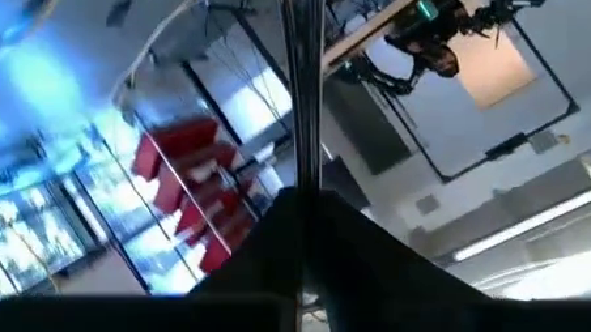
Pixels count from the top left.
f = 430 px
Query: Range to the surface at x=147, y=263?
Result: approx. 317.3 centimeters
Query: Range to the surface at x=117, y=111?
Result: approx. 294.6 centimeters
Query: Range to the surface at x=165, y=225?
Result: approx. 327.7 centimeters
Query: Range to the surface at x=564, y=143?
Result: approx. 365.0 centimeters
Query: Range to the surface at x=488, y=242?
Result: approx. 350.6 centimeters
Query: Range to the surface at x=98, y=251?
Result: approx. 302.0 centimeters
